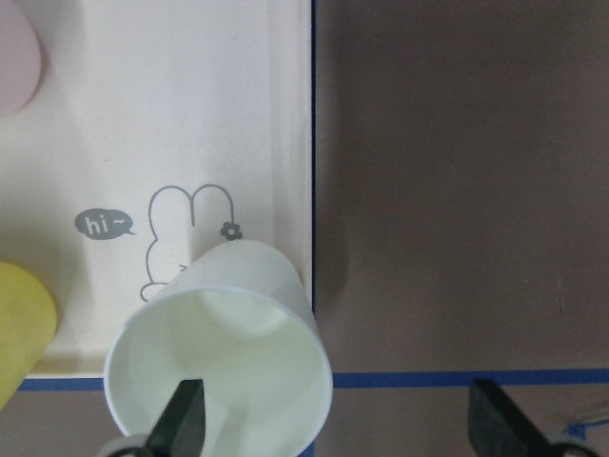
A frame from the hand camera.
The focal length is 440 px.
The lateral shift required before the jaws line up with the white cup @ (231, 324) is 0.053m to the left.
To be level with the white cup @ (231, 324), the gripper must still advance 0.077m.
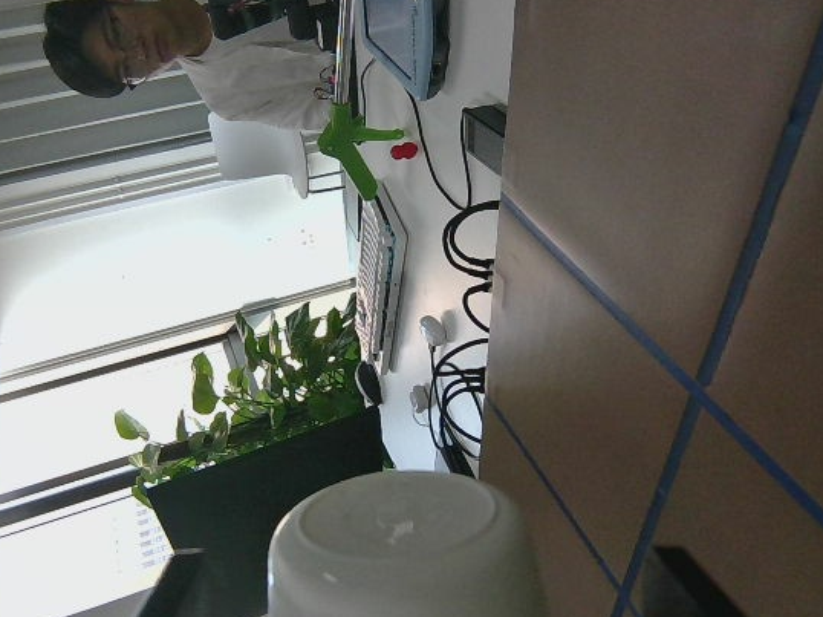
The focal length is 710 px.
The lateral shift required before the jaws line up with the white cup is 0.005m to the left.
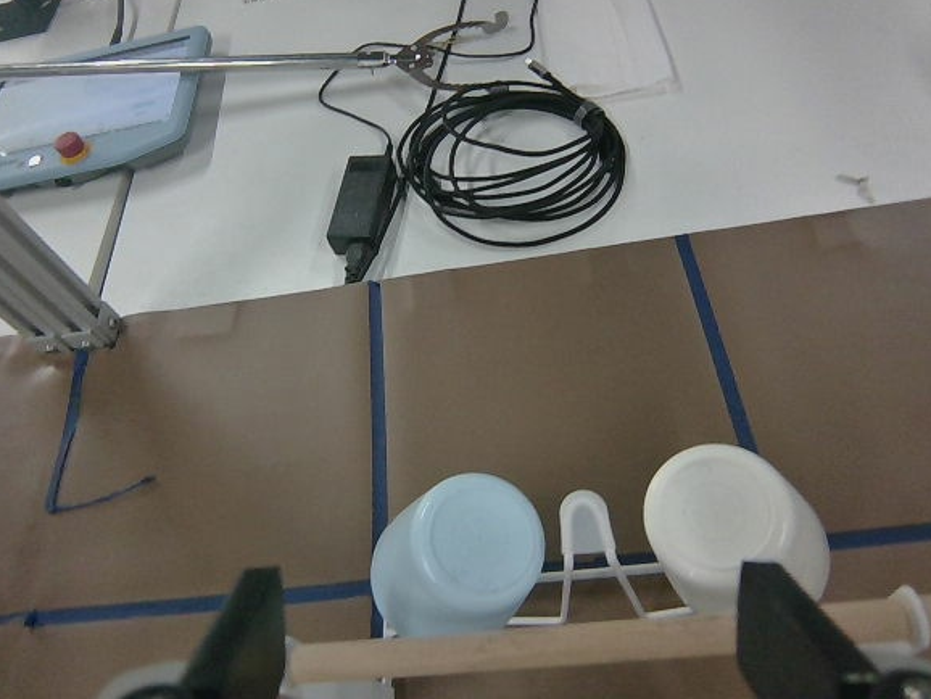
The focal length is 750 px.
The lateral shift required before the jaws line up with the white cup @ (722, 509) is 0.097m to the right.
